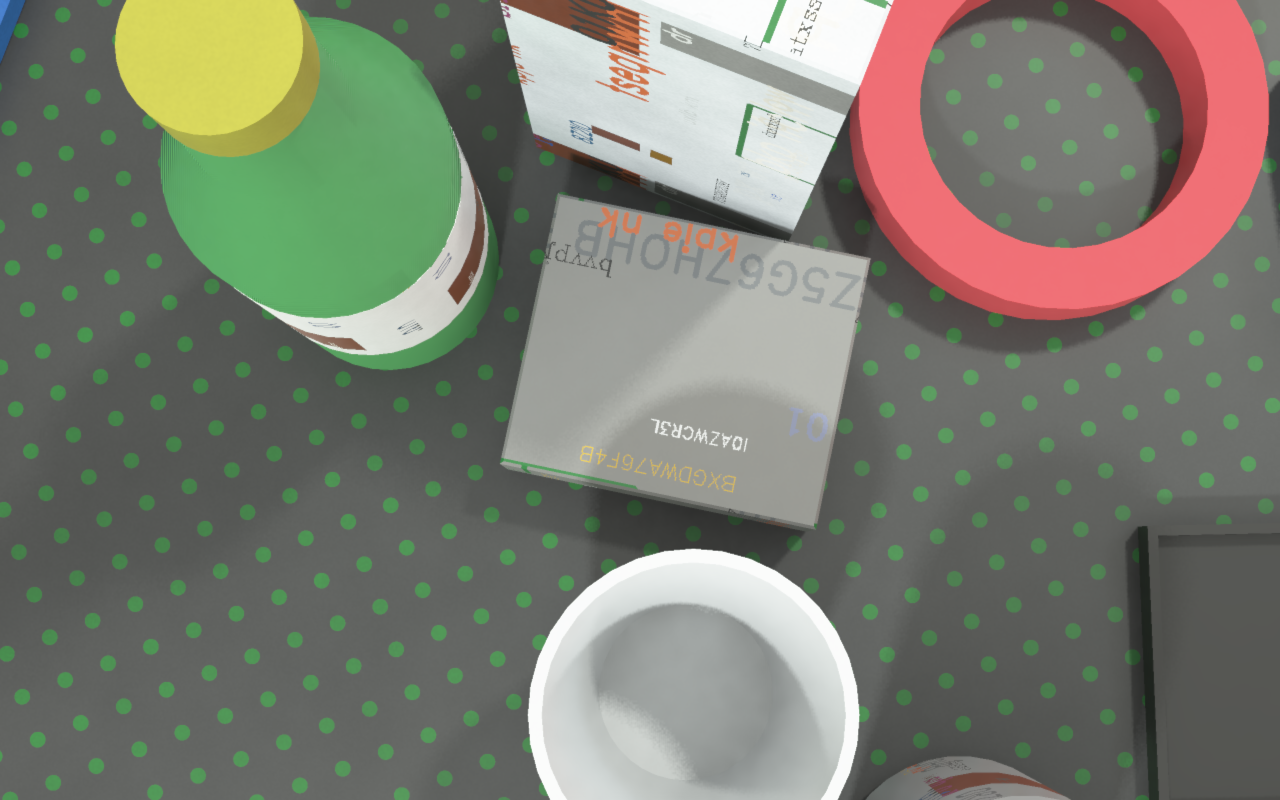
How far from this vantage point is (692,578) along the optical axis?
0.486 metres

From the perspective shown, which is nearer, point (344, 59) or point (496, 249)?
point (344, 59)

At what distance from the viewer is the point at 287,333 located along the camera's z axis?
21.63 inches

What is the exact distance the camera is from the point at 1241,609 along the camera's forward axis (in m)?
0.540

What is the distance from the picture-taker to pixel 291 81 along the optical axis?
1.050 ft

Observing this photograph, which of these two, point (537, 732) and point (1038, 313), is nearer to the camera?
point (537, 732)

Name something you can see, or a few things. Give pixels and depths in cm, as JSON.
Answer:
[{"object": "bottle", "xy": [314, 174], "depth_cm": 36.5}, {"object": "box", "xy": [685, 363], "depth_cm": 51.8}]

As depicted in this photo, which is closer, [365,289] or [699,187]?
[365,289]

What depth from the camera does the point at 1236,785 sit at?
21.11 inches

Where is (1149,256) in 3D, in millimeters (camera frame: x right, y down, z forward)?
(133, -38, 527)

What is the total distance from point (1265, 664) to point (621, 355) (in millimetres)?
192

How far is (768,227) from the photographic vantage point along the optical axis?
0.536 meters

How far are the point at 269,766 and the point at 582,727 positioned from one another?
9.3 cm

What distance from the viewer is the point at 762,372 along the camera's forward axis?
0.517m

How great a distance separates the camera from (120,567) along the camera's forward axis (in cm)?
54.4

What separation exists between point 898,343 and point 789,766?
124 millimetres

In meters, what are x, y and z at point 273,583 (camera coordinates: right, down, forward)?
(-0.099, 0.050, 0.544)

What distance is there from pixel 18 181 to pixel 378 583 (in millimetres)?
149
